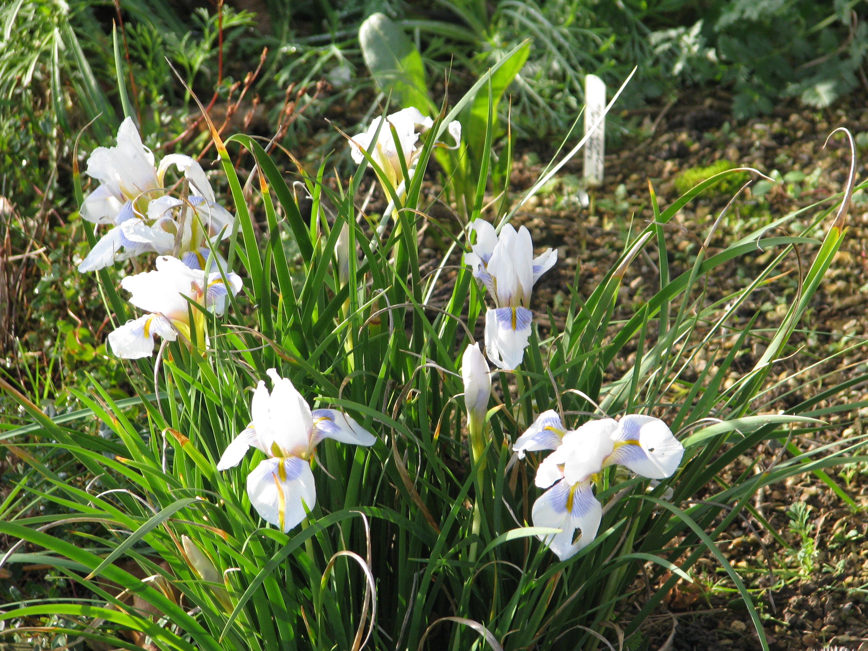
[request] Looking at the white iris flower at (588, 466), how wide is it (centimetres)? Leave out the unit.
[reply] 6.9
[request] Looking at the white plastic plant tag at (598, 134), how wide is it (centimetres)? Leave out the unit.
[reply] 1.7
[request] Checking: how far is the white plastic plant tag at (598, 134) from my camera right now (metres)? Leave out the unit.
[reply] 0.985
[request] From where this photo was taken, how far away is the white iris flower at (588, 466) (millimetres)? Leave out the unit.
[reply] 481
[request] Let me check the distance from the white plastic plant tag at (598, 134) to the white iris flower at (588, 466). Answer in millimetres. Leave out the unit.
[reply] 559
